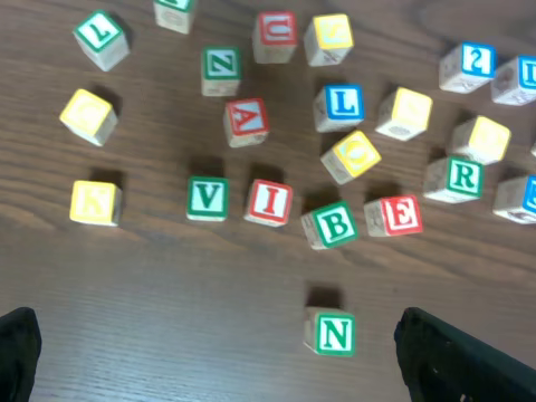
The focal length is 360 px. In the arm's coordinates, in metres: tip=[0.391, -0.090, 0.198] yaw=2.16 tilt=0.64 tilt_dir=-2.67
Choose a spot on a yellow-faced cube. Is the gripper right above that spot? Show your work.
Yellow-faced cube: pixel (89, 117)
Going straight down, the gripper lands at: (191, 286)
Error right in the picture: about -0.082 m
Error up in the picture: about 0.129 m
Picture right, in the arm's axes = (cos(yaw), sin(yaw)) = (cos(2.16), sin(2.16)) = (-0.556, 0.831)
Picture up, in the arm's axes = (-sin(yaw), cos(yaw)) = (-0.831, -0.556)
Move = error right * picture right + error up * picture up = -0.082 * (-0.556, 0.831) + 0.129 * (-0.831, -0.556) = (-0.062, -0.140) m
New position = tip + move = (0.391, -0.090) + (-0.062, -0.140) = (0.329, -0.230) m
Distance to move = sqrt((-0.062)^2 + (-0.140)^2) = 0.153 m
Lined up (within 0.02 m)? 0.153 >= 0.02, so no
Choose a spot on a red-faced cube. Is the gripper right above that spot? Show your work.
Red-faced cube: pixel (270, 194)
Going straight down, the gripper lands at: (191, 286)
Error right in the picture: about 0.059 m
Error up in the picture: about 0.071 m
Picture right, in the arm's axes = (cos(yaw), sin(yaw)) = (cos(2.16), sin(2.16)) = (-0.556, 0.831)
Picture up, in the arm's axes = (-sin(yaw), cos(yaw)) = (-0.831, -0.556)
Move = error right * picture right + error up * picture up = 0.059 * (-0.556, 0.831) + 0.071 * (-0.831, -0.556) = (-0.092, 0.010) m
New position = tip + move = (0.391, -0.090) + (-0.092, 0.010) = (0.299, -0.080) m
Distance to move = sqrt((-0.092)^2 + 0.010^2) = 0.093 m
Lined up (within 0.02 m)? 0.093 >= 0.02, so no
